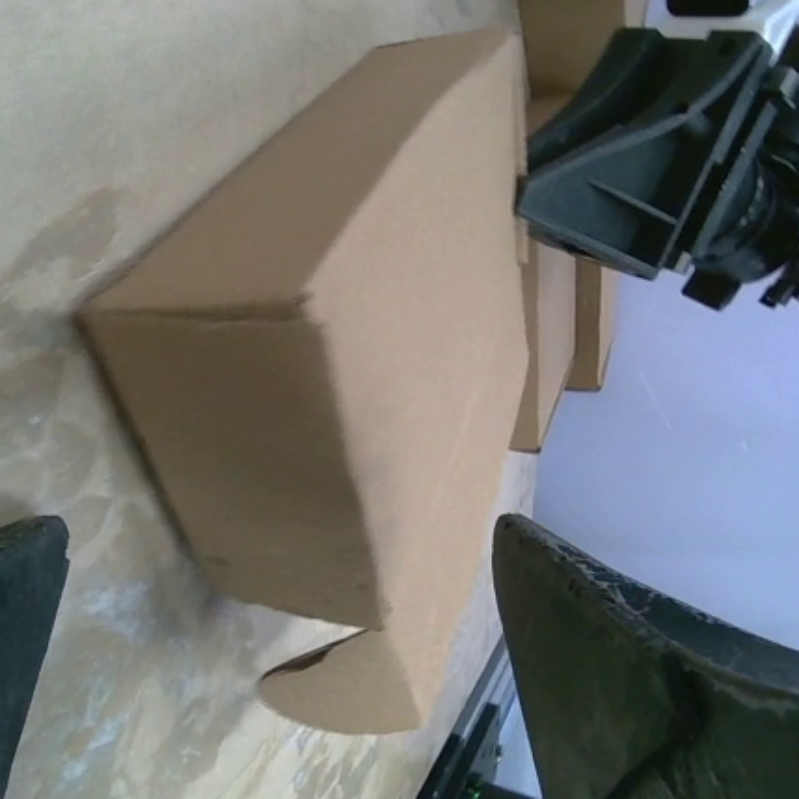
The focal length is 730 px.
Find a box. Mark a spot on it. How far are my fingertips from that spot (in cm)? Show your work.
Where the fingertips would meet: pixel (278, 532), depth ≈ 14.8 cm
Box: pixel (315, 349), depth ≈ 12.7 cm
Forward = object depth - fingertip depth = 12.7 - 14.8 = -2.1 cm
Right of the fingertips ≈ 0.8 cm
Down from the fingertips ≈ -3.6 cm
Distance = sqrt(forward^2 + right^2 + down^2) = sqrt((-2.1)^2 + 0.8^2 + (-3.6)^2) = 4.2 cm
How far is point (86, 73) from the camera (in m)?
0.148
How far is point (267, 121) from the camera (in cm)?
21.0
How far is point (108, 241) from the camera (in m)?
0.159
